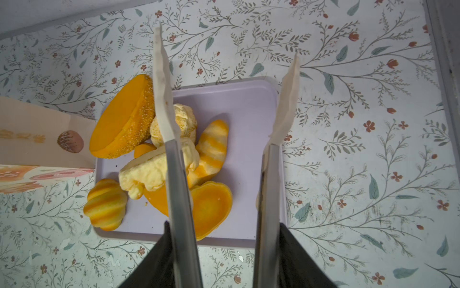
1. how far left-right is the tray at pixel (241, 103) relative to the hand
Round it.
Right by 3 centimetres
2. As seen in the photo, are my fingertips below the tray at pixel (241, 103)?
Yes
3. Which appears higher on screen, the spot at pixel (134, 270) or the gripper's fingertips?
The gripper's fingertips
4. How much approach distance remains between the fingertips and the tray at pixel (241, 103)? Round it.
Approximately 24 centimetres
